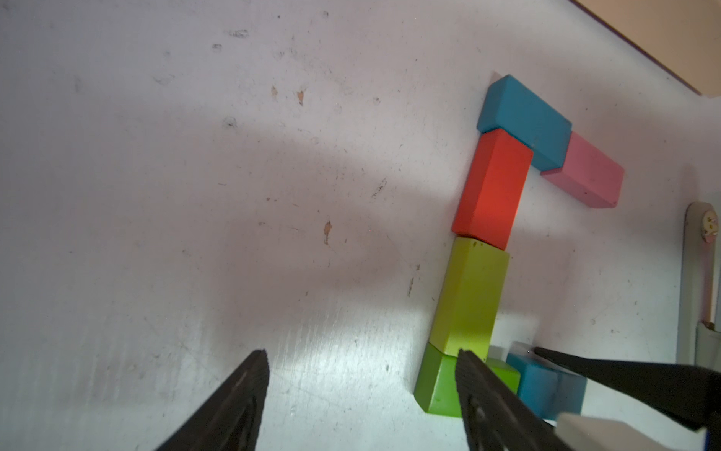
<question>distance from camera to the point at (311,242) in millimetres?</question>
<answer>Roughly 125 mm</answer>
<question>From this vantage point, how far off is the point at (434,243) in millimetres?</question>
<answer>Roughly 148 mm</answer>
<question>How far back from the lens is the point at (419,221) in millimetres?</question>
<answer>Roughly 144 mm</answer>
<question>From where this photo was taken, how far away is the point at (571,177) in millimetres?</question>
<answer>Roughly 165 mm</answer>
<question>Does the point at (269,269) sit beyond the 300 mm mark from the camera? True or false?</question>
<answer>False</answer>
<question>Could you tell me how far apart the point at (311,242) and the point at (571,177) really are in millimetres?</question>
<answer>Roughly 168 mm</answer>
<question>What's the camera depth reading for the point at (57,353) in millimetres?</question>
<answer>Roughly 96 mm</answer>
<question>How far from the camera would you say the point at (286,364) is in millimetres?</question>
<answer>Roughly 123 mm</answer>
